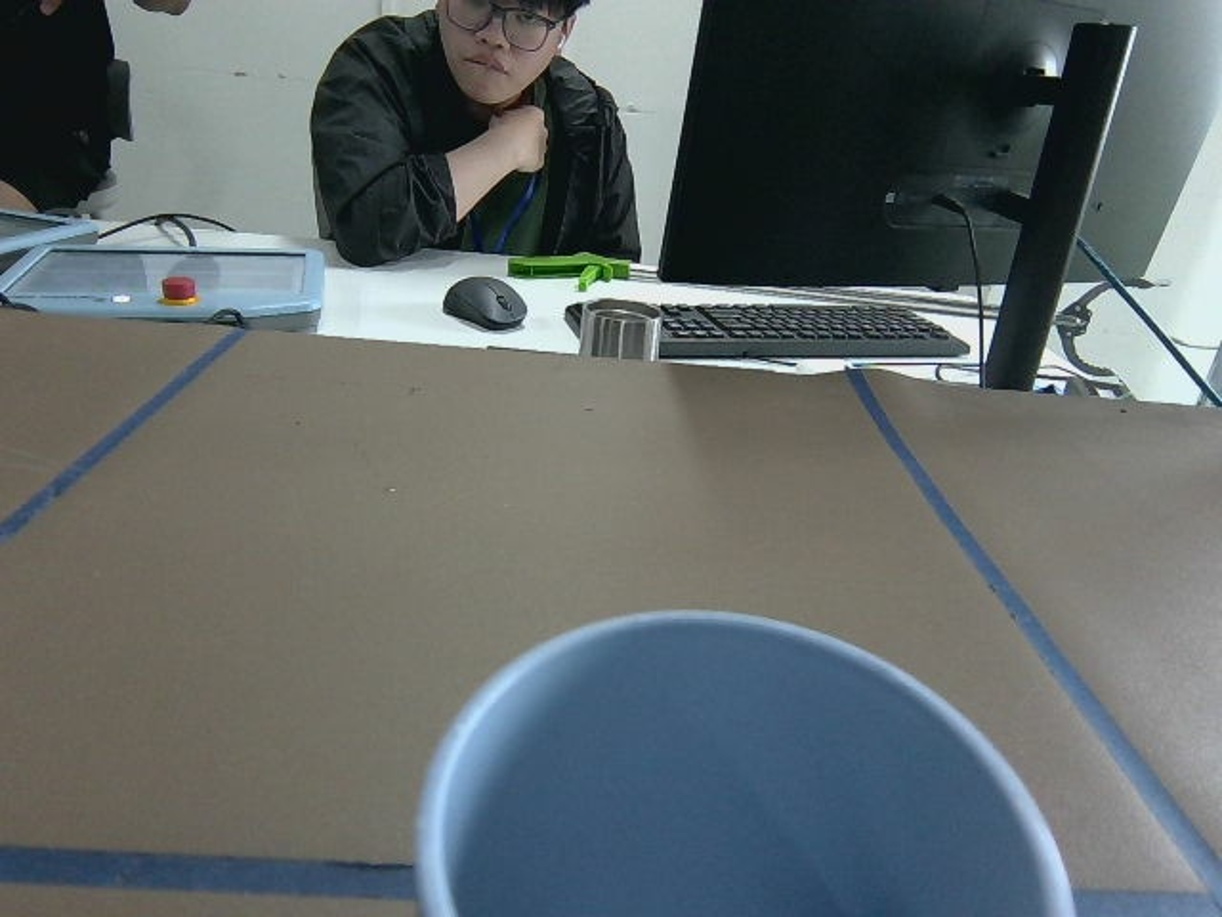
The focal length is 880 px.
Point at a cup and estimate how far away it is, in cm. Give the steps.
Pixel: (621, 329)
Edge pixels: (580, 326), (658, 332)
Apparent size = √((658 − 580)² + (332 − 326)²) = 78 px
Actual size ≈ 5.5 cm
Distance = focal length × actual size / apparent size = 880 × 5.5 / 78 = 62.1 cm
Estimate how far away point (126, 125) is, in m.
1.587
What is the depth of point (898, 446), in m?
0.503
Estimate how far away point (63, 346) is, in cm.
51.5
